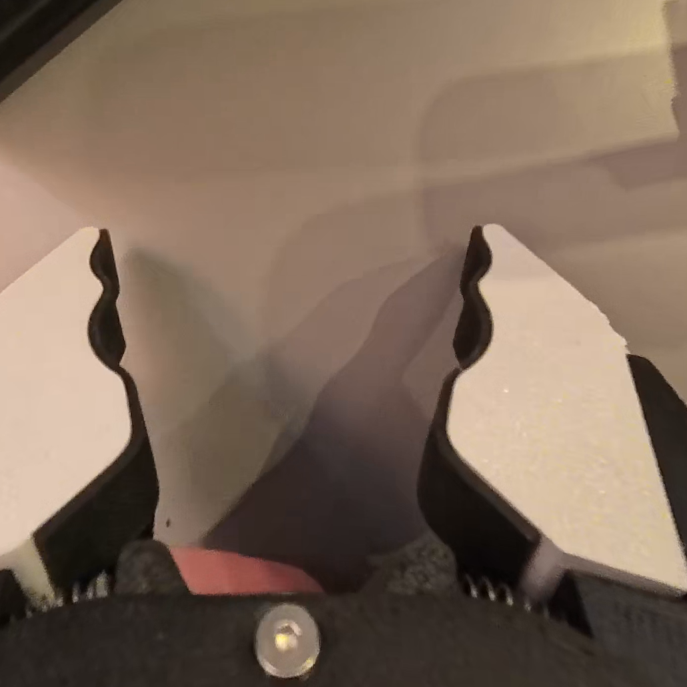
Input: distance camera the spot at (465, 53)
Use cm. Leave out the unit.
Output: 14.6
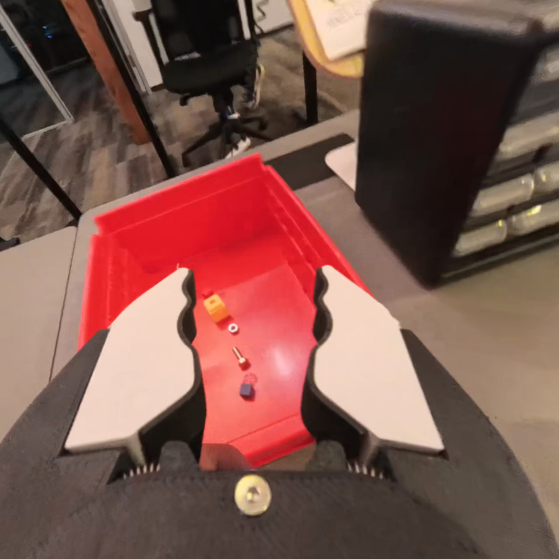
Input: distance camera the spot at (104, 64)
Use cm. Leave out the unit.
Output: 199.2
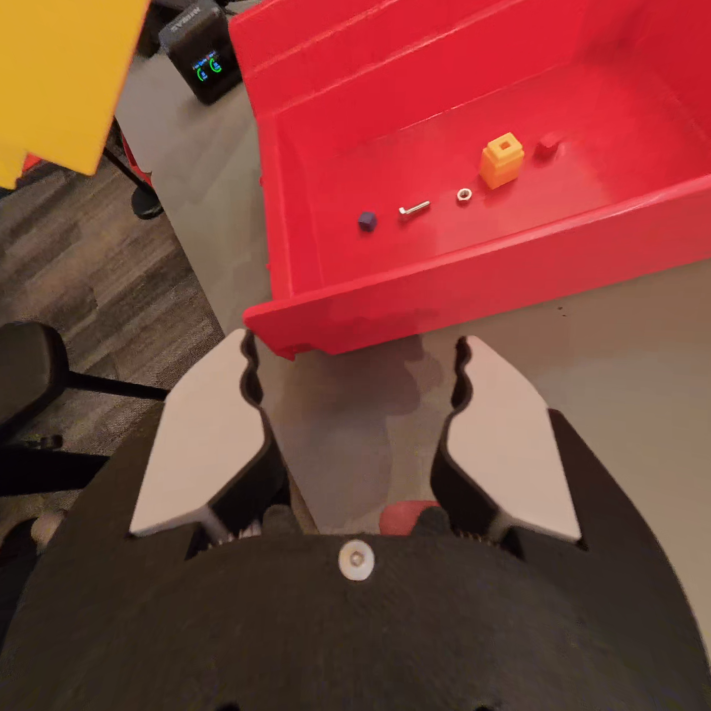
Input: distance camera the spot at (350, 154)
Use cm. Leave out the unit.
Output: 26.4
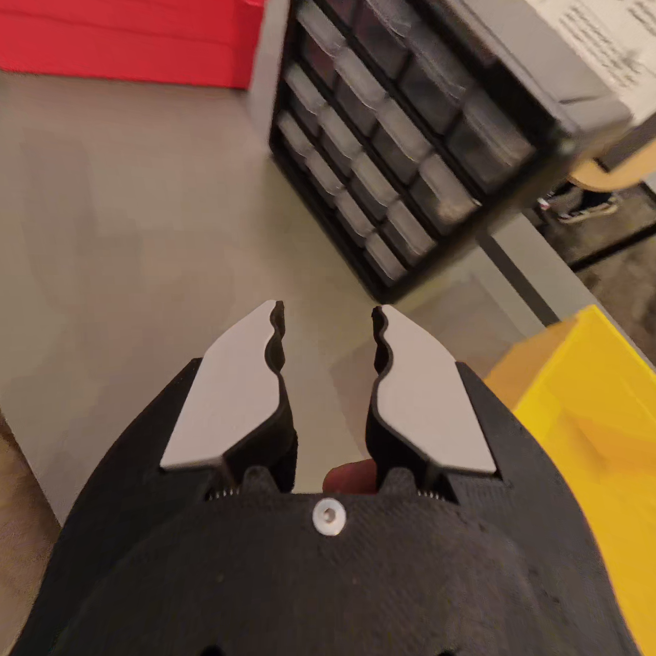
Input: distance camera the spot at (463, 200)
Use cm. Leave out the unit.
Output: 21.1
